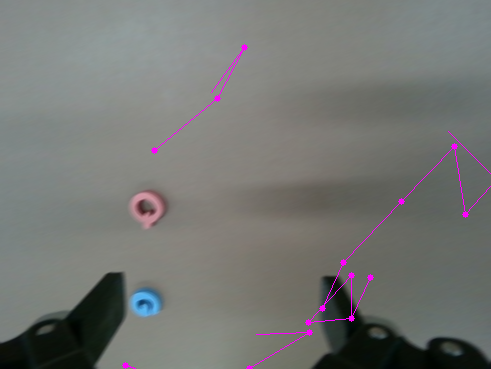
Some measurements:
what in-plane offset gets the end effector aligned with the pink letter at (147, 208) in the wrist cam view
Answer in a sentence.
Pointing the fingers straight at the pink letter at (147, 208) calls for a shift of 0.089 metres left and 0.003 metres up.
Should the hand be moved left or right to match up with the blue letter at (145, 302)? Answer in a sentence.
In the photo, the blue letter at (145, 302) is found to the left of the gripper.
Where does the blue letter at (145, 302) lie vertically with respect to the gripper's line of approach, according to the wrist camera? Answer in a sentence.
For the arm to point straight at the blue letter at (145, 302), its up/down shift in the gripper's own frame is 0.106 metres down.
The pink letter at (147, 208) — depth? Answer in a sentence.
From where the picture was taken, the pink letter at (147, 208) is about 0.339 metres away.
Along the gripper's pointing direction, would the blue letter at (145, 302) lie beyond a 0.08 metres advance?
yes
